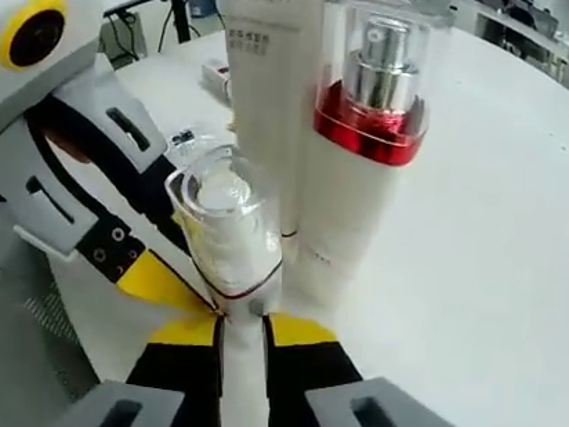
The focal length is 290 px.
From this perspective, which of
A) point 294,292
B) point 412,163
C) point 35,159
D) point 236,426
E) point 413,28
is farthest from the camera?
point 412,163

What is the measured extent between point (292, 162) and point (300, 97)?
0.03 metres

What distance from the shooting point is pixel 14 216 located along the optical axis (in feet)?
0.25

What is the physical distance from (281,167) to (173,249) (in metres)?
0.12

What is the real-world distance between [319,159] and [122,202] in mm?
200

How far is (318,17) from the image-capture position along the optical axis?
79 millimetres

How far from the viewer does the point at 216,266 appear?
9.0 cm

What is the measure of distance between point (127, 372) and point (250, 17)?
0.661 feet

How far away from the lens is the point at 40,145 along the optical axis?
0.09 metres

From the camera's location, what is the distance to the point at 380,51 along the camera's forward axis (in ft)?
0.24

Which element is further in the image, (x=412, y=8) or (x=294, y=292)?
(x=294, y=292)

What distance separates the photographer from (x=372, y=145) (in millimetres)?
87

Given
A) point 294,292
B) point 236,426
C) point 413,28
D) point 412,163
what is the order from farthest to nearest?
point 412,163
point 294,292
point 236,426
point 413,28

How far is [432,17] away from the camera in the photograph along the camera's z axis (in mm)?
59

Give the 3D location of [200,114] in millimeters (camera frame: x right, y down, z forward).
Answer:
(-96, -116, 316)

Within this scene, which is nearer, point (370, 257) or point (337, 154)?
point (337, 154)

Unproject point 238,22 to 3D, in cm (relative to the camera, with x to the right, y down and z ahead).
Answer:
(-1.7, -7.6, 9.9)

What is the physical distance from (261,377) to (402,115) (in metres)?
0.15

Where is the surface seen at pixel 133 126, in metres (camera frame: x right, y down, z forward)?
(-0.069, -0.040, 0.117)

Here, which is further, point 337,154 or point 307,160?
point 307,160

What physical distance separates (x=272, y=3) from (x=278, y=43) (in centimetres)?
1.6

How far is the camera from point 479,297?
0.585 ft

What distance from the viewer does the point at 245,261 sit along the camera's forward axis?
0.09 meters
